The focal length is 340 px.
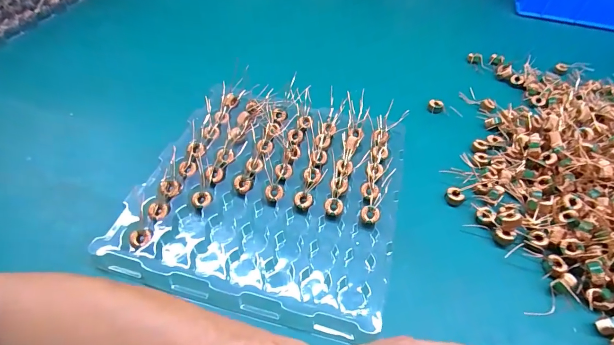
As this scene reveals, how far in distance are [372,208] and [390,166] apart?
0.212 feet

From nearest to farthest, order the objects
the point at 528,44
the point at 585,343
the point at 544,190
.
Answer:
the point at 585,343, the point at 544,190, the point at 528,44

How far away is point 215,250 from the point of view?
1.146 feet

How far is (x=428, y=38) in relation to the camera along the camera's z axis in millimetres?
1137

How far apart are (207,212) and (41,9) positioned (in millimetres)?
572

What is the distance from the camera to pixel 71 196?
40.3 centimetres

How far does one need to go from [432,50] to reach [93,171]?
109.9 cm

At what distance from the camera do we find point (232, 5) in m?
0.96

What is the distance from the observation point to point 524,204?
389 mm

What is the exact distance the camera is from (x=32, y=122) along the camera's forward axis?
469 mm

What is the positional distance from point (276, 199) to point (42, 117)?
35.7 cm

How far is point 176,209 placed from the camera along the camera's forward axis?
37.8cm

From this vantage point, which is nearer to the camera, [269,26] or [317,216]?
[317,216]

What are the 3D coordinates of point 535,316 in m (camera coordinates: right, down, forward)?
(0.222, 0.140, 0.328)

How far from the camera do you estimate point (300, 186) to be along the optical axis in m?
0.40

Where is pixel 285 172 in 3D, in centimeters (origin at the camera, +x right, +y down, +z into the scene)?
(-2.6, -0.1, 41.4)

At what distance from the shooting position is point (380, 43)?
1.16 m

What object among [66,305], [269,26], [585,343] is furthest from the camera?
[269,26]

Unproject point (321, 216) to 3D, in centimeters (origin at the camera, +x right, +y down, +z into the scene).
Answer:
(1.6, 4.8, 38.1)

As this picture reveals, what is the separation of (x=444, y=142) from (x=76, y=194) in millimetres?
467

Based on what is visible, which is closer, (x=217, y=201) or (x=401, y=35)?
(x=217, y=201)

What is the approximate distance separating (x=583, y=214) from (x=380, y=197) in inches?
8.84
